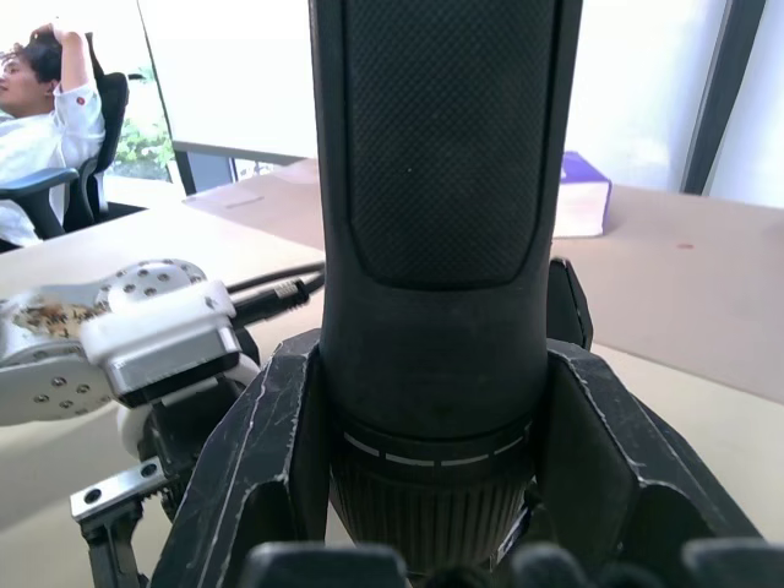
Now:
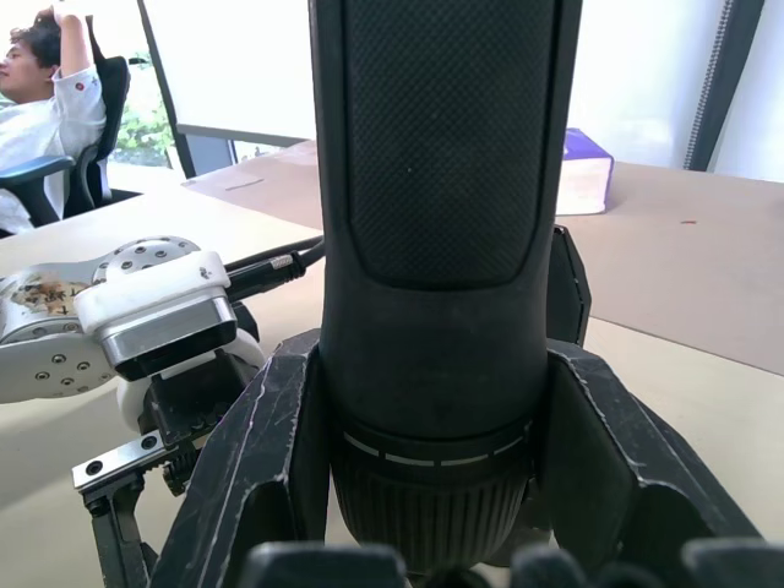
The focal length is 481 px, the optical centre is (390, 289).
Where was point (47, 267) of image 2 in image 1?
[49, 289]
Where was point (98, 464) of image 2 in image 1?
[97, 493]
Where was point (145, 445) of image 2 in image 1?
[144, 473]
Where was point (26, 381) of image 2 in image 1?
[25, 404]
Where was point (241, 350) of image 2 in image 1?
[243, 375]
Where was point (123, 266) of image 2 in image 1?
[125, 289]
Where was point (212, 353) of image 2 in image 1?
[214, 379]
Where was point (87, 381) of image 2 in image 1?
[86, 404]
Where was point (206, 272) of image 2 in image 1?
[211, 302]
